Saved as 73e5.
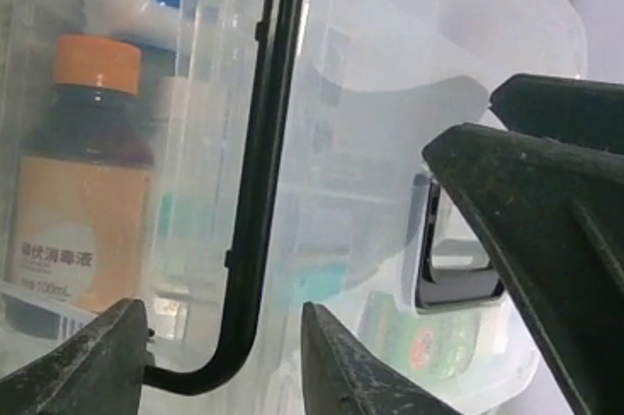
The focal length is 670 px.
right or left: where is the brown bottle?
Left.
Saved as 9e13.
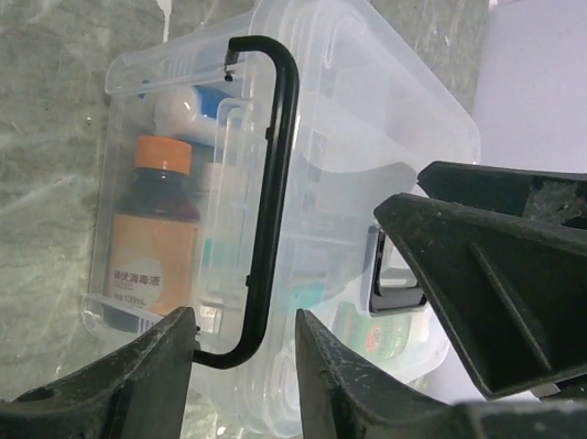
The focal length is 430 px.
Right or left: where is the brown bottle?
Left.
